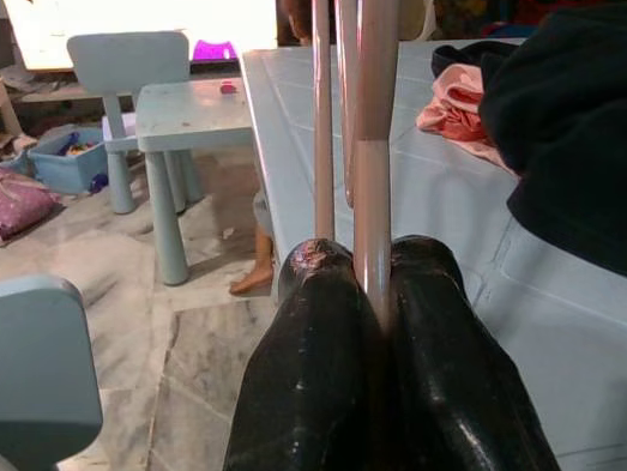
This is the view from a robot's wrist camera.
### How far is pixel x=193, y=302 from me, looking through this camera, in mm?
1351 mm from the camera.

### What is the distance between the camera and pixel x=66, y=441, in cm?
Somewhere near 44.7 cm.

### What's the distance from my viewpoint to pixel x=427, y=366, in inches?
I'd say 2.5 in.

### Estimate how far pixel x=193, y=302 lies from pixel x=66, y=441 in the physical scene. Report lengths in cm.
Approximately 91.0 cm.

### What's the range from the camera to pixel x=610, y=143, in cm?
It's roughly 24.6 cm from the lens.

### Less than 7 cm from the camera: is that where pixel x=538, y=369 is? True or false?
False.

